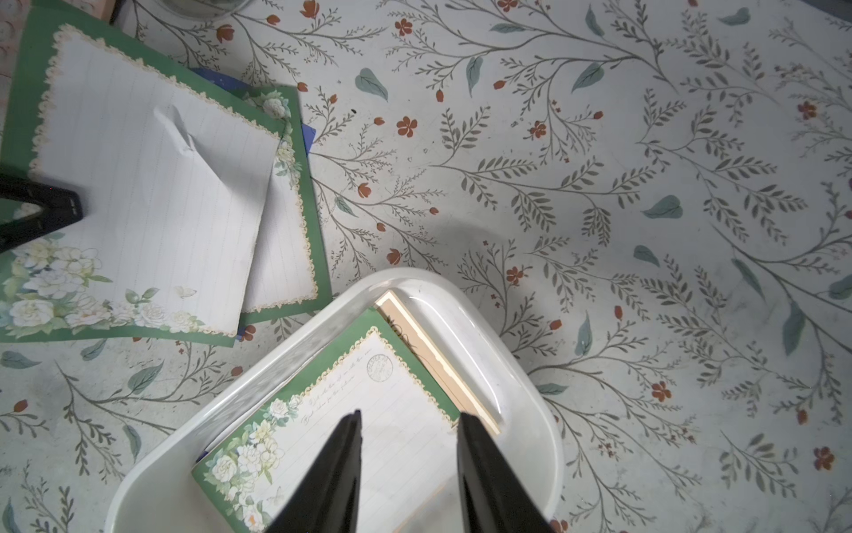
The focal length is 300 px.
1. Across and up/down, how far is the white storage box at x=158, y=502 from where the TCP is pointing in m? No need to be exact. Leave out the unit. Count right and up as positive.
[-0.16, -0.12]
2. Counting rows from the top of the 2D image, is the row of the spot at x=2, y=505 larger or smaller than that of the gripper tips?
larger
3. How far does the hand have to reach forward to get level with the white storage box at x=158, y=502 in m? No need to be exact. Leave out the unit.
0.04
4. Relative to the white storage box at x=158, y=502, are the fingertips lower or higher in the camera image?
higher
